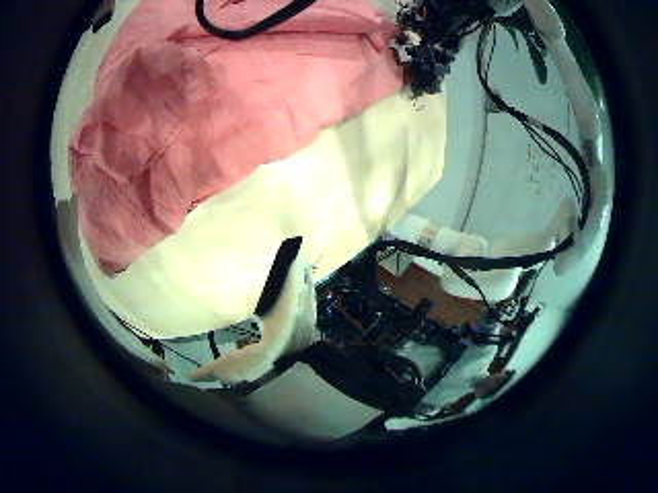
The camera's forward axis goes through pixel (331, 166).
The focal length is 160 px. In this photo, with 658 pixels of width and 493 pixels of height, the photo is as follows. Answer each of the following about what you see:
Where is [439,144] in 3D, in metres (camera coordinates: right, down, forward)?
(0.421, -0.085, 0.531)

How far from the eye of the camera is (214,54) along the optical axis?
0.11 meters

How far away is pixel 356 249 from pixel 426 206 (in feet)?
3.84

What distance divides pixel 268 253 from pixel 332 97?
246 millimetres

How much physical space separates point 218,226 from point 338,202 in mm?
189

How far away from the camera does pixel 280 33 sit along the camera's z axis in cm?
14.1

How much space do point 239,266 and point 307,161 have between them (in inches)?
7.43

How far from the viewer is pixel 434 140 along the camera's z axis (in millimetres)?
493

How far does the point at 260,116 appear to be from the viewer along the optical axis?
5.79 inches

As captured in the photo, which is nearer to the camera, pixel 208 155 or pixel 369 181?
pixel 208 155

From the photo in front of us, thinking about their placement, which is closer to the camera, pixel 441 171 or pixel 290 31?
pixel 290 31

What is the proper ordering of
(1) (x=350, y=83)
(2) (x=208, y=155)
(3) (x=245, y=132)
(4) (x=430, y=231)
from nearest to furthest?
(2) (x=208, y=155) < (3) (x=245, y=132) < (1) (x=350, y=83) < (4) (x=430, y=231)

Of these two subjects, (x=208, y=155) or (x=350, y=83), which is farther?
(x=350, y=83)

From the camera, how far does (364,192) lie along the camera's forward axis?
308 millimetres

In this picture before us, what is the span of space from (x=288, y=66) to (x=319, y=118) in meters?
0.07

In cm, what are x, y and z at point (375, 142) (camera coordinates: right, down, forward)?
(8.6, -4.6, 29.6)

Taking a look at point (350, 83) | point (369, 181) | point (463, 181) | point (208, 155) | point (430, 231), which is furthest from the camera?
point (463, 181)

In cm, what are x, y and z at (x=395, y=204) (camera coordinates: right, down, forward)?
(17.6, 10.4, 40.1)

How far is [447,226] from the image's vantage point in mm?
1087

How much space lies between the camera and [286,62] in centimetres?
15.5

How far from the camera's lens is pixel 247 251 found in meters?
0.19

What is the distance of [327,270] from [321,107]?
1.042 ft

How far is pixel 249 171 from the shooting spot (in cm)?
13.9
